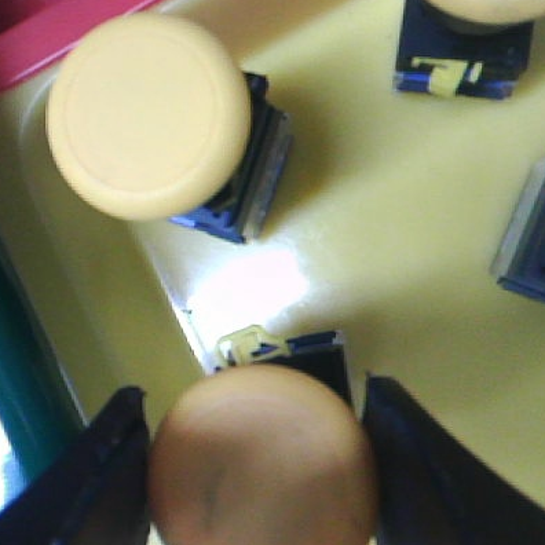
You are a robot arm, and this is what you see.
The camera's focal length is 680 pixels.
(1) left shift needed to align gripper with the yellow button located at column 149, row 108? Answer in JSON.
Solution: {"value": true}
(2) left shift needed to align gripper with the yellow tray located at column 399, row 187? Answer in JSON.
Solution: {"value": false}
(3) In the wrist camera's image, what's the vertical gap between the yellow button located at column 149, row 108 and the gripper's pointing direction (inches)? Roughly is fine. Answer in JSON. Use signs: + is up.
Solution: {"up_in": 2}
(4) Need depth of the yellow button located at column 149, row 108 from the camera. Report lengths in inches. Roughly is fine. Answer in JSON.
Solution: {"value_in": 5}
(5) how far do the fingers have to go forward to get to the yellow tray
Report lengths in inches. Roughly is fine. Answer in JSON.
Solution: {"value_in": 3}
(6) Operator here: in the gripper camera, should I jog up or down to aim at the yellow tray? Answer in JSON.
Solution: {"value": "up"}
